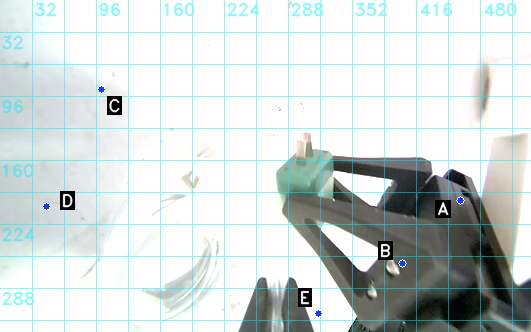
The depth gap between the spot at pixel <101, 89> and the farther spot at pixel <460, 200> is 3.5 centimetres.
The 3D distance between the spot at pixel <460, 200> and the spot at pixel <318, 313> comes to 23.5 centimetres.
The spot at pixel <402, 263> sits 10.3 centimetres from the camera.
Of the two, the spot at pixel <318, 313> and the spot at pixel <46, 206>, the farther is the spot at pixel <318, 313>.
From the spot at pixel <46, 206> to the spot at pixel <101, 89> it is 4.5 centimetres.
